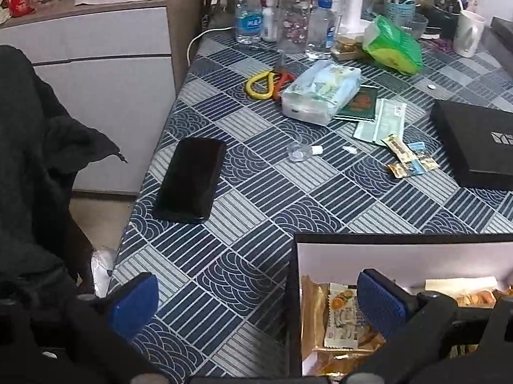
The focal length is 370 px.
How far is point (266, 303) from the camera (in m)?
0.416
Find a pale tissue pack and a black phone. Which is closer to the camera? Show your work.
Pale tissue pack: at (314, 98), depth ~ 59.7 cm
Black phone: at (185, 196), depth ~ 50.8 cm
Compare the depths: 50.8 < 59.7
Closer to the camera: black phone
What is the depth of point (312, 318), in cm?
33.2
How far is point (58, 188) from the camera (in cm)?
47.1
